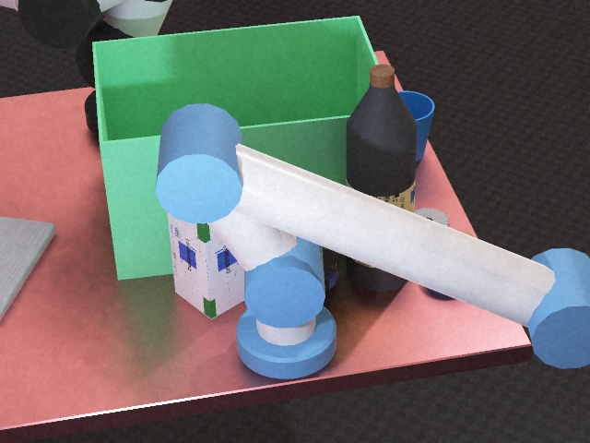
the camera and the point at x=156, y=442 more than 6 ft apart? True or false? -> True.
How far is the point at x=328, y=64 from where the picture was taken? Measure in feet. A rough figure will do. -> 6 ft.
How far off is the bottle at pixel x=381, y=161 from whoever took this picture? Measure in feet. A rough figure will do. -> 5 ft.
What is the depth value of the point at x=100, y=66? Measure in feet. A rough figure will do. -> 6 ft.
